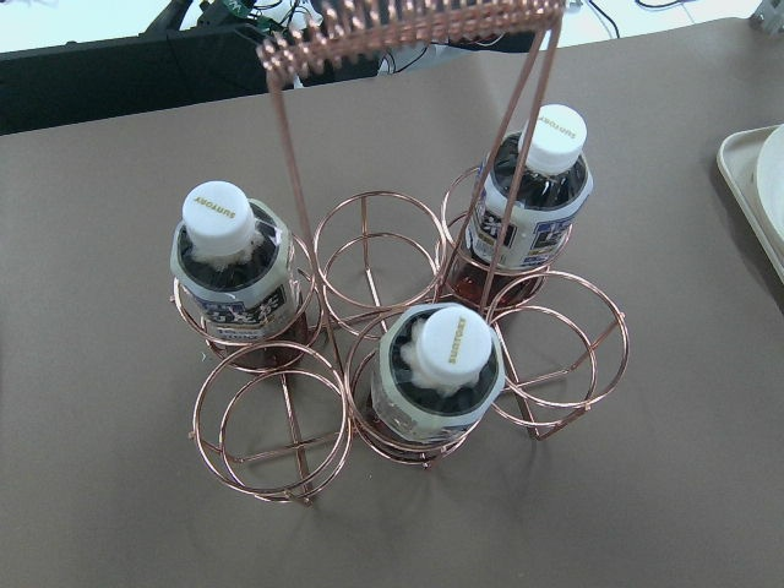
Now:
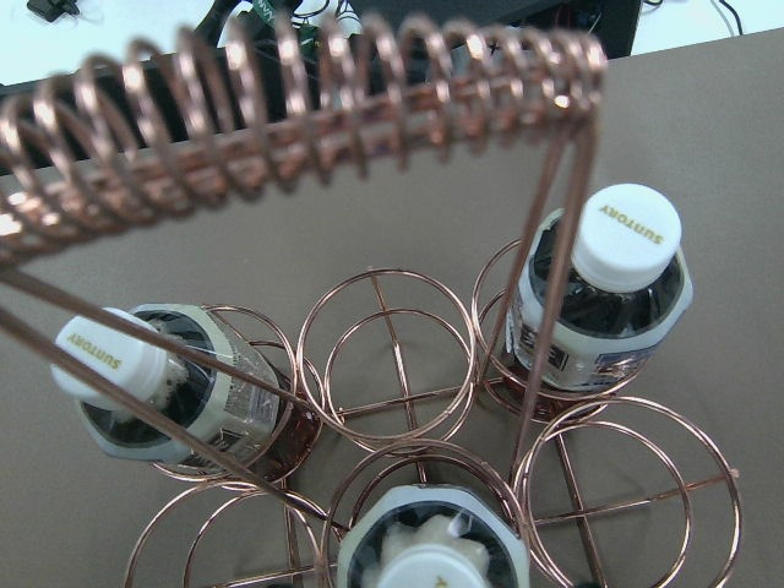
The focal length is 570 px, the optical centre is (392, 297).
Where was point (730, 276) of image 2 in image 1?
[616, 213]
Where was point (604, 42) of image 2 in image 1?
[514, 41]
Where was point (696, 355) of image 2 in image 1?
[594, 270]
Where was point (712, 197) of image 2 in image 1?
[601, 157]
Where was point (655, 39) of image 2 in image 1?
hidden
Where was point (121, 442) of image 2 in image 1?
[214, 288]
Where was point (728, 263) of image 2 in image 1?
[614, 204]
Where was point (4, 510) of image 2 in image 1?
[28, 420]
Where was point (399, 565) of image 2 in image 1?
[437, 315]
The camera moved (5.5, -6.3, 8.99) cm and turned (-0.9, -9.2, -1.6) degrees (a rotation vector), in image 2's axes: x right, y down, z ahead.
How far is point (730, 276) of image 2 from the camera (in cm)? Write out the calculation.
Same point in image 1: (616, 213)
Lens distortion: small
Corrected for the turn = (616, 213) rotated by (0.9, 9.2, 1.6) degrees = (733, 205)
Shift in y = 205 - 276 = -71 px
Pixels from centre = 205 - 297 = -92 px
Depth = (focal length × move down - pixels from centre × move ahead) / shift = (570 × (-6.3) - (-92) × 8.99) / (-71) = (-3591 - (-827.08)) / (-71) = -2763.92 / (-71) = 38.9 cm
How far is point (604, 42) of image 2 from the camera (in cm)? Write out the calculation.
Same point in image 1: (514, 41)
Lens distortion: small
Corrected for the turn = (514, 41) rotated by (0.9, 9.2, 1.6) degrees = (623, 22)
Shift in y = 22 - 42 = -20 px
Pixels from centre = 22 - 297 = -275 px
Depth = (focal length × move down - pixels from centre × move ahead) / shift = (570 × (-6.3) - (-275) × 8.99) / (-20) = (-3591 - (-2472.25)) / (-20) = -1118.75 / (-20) = 55.9 cm
